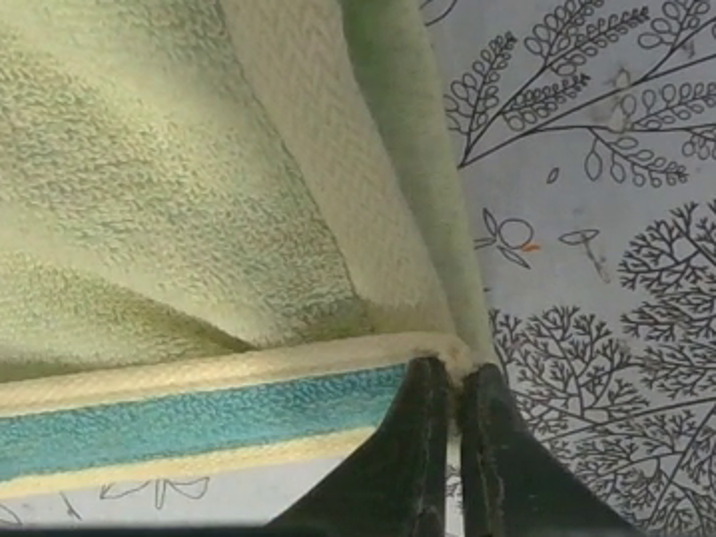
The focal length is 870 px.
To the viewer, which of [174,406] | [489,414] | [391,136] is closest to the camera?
[489,414]

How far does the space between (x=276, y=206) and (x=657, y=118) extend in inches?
2.47

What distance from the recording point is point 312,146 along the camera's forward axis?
0.13 metres

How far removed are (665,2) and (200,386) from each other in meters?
0.10

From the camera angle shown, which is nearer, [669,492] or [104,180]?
[104,180]

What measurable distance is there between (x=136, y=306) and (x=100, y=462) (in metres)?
0.04

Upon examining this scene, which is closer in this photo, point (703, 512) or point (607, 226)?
point (607, 226)

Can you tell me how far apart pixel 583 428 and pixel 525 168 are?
55 mm

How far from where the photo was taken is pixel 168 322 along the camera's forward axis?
16.1cm

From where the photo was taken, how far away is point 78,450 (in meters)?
0.18

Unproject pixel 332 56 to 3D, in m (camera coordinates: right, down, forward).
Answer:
(-0.003, -0.030, 0.123)

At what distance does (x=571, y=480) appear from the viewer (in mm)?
90

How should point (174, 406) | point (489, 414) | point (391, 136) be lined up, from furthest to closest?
point (174, 406) > point (391, 136) > point (489, 414)

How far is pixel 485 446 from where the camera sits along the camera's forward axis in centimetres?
10.2

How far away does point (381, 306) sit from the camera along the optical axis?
14.8 centimetres

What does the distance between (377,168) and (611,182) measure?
0.04 metres

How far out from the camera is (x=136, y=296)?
0.16m

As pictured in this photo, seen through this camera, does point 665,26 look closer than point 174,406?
Yes

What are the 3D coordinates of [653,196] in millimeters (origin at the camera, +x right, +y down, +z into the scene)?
(49, -12, 139)

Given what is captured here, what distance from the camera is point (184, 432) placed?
0.557ft

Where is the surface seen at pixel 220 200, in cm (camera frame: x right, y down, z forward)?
(-2.2, -1.1, 14.4)

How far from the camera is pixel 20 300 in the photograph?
164 mm

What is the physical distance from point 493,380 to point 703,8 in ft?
0.21
